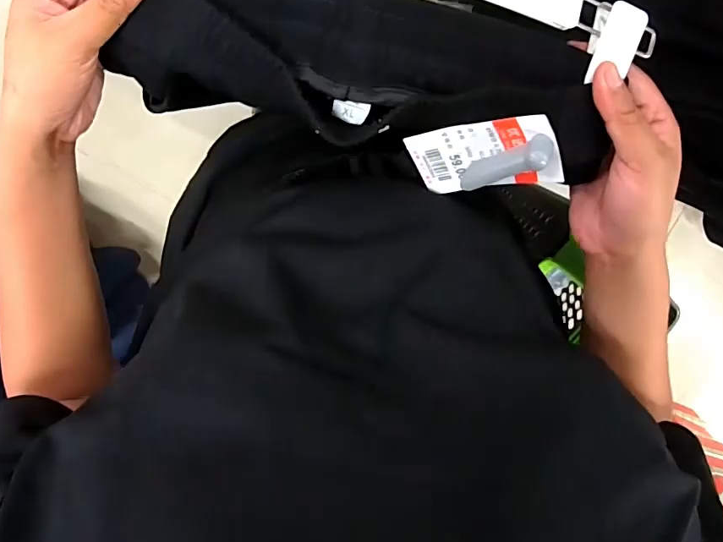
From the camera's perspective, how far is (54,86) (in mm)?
226

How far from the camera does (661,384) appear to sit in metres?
0.343

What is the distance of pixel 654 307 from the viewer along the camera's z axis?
0.307 m

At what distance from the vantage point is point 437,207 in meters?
0.314

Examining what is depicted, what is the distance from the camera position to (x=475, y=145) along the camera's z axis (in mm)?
292

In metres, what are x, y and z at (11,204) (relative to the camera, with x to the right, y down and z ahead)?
(-0.205, -0.033, 0.255)

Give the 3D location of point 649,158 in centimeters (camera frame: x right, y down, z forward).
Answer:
(15.7, -5.7, 24.7)

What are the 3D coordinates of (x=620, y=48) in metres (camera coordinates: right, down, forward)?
(0.148, -0.121, 0.248)

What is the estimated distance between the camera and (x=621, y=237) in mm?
280

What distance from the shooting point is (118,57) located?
25.5cm

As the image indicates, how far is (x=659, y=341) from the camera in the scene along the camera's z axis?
12.87 inches

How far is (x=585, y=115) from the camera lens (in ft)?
0.873
